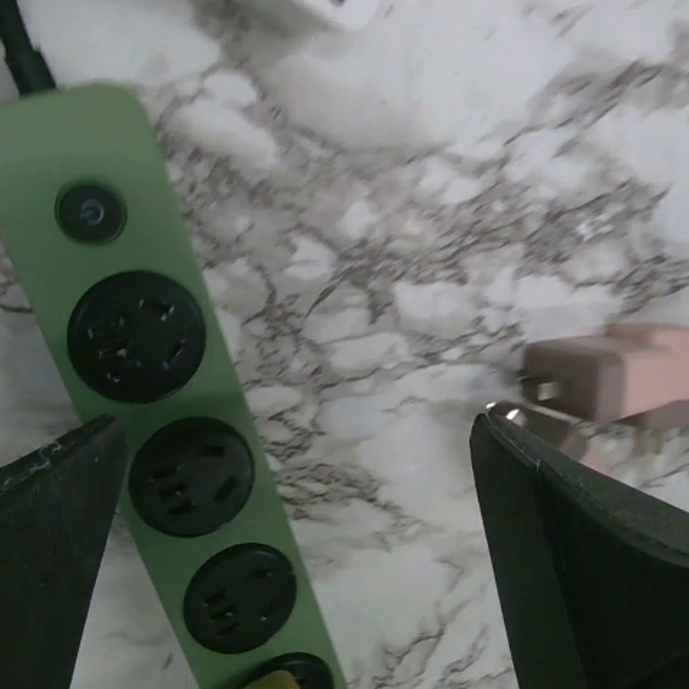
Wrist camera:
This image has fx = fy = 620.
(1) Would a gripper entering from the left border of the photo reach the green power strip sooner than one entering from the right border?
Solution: yes
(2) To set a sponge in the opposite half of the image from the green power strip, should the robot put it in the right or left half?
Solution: right
